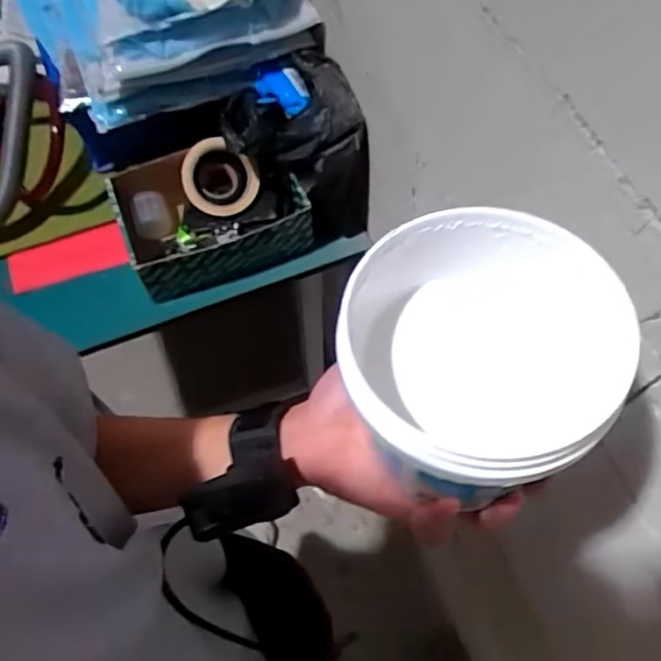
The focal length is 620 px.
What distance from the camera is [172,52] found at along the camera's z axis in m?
0.771

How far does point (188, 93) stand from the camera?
32.19 inches

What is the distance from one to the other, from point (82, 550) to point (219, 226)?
0.648 m

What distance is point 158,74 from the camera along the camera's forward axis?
78.0 centimetres

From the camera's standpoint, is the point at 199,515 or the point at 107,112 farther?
the point at 107,112

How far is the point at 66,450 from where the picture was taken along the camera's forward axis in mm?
334

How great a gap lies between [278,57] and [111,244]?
0.354 metres

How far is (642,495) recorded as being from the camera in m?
0.474

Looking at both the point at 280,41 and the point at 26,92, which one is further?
the point at 26,92

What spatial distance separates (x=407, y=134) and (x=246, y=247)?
283mm

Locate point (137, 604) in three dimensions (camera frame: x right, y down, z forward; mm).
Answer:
(-99, 141, 317)

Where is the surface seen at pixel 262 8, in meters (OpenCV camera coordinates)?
(-0.084, -0.400, 0.769)

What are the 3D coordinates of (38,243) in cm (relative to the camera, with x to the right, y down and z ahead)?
(-42.7, -12.8, 90.4)

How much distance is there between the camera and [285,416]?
399 millimetres

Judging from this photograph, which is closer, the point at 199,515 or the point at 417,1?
the point at 199,515

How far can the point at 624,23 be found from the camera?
400 millimetres

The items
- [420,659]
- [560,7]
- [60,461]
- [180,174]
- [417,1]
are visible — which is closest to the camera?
[60,461]

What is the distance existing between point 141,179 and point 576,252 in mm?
731

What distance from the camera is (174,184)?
903 millimetres

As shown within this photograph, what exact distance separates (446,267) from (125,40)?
1.952 feet

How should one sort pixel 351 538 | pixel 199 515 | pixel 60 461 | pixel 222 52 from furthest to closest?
pixel 351 538 > pixel 222 52 > pixel 199 515 > pixel 60 461

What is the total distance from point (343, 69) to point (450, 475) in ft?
2.153

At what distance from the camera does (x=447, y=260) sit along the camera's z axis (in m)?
0.332
